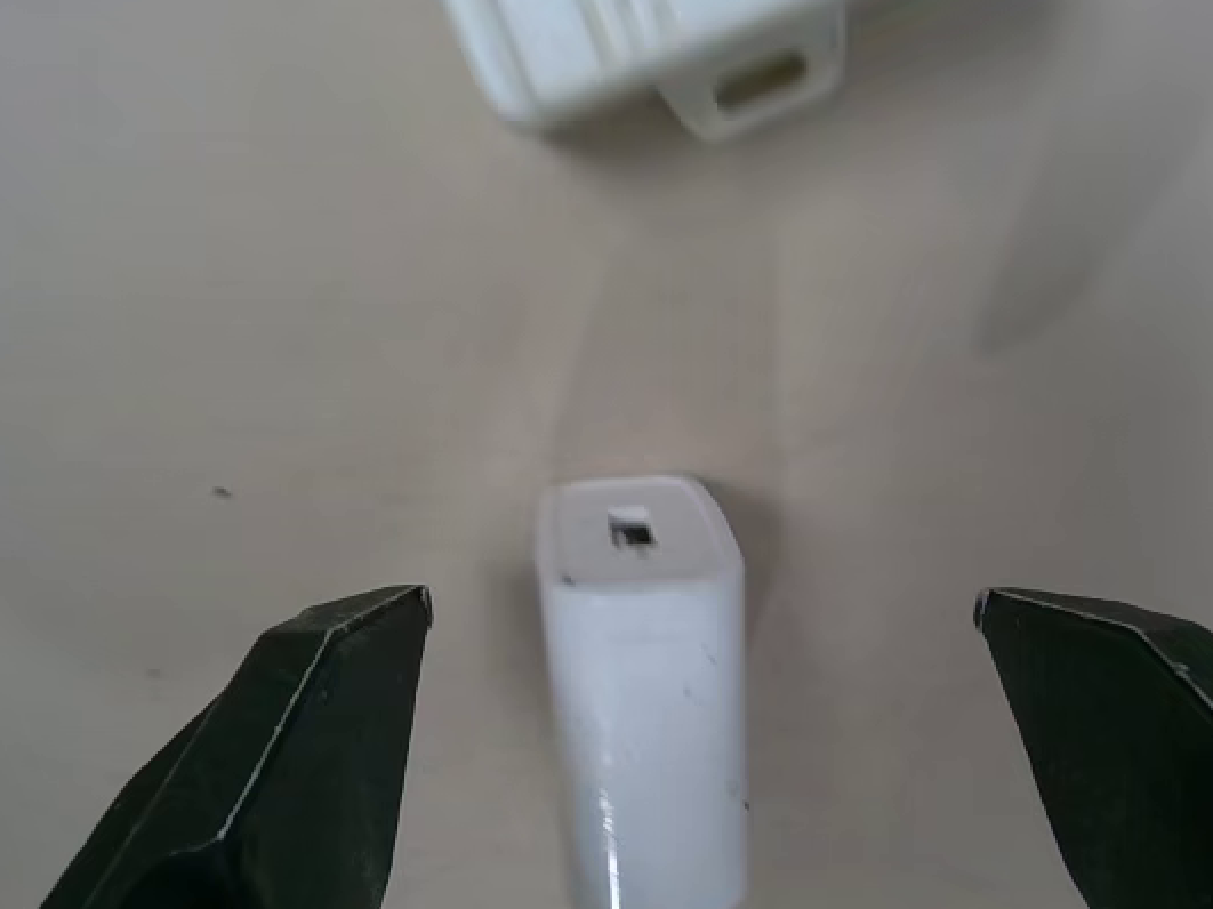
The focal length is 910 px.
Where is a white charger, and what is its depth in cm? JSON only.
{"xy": [640, 693], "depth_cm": 10.8}
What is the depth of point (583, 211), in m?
0.121
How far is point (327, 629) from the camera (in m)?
0.077
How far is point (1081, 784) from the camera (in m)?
0.084
